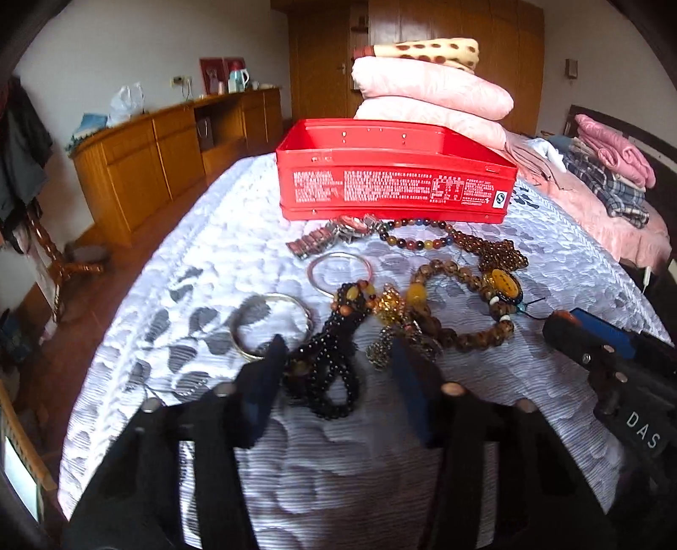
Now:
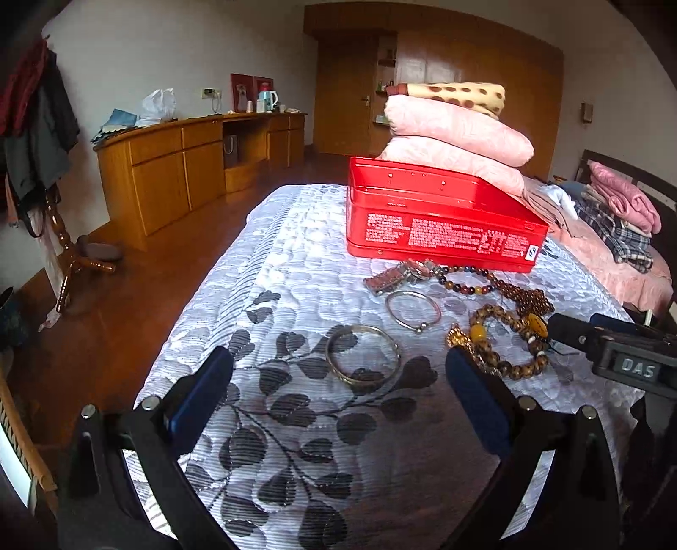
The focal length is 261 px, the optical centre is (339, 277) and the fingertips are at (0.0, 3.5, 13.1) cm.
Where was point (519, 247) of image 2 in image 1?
[482, 193]
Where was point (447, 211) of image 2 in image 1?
[384, 158]
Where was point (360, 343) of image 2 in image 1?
[272, 314]
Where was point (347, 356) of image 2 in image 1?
[255, 329]
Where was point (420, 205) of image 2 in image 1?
[351, 155]
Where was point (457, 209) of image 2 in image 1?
[397, 155]
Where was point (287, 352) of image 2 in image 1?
[199, 328]
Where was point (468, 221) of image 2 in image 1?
[412, 167]
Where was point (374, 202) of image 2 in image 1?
[297, 159]
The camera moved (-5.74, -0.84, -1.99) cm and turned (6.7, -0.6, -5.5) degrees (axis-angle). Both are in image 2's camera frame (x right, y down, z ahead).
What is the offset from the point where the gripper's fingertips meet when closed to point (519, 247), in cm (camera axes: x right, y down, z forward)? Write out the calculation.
In image 1: (482, 193)
Lens distortion: too large to triangulate
Estimated depth ≈ 25.0 cm
Right of the camera ≈ 20.9 cm
Down from the camera ≈ -3.5 cm
From the fingertips = (right, down, depth) - fingertips = (20.9, -3.5, 25.0) - (0.0, 3.5, 13.1) = (20.9, -7.0, 11.9) cm
Would the fingertips close on that exact spot? no
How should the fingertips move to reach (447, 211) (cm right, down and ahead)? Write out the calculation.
In image 1: (384, 158)
Lens distortion: too large to triangulate
Estimated depth ≈ 23.2 cm
Right of the camera ≈ 10.4 cm
Down from the camera ≈ -6.4 cm
From the fingertips = (right, down, depth) - fingertips = (10.4, -6.4, 23.2) - (0.0, 3.5, 13.1) = (10.4, -9.9, 10.1) cm
Would the fingertips close on that exact spot? no
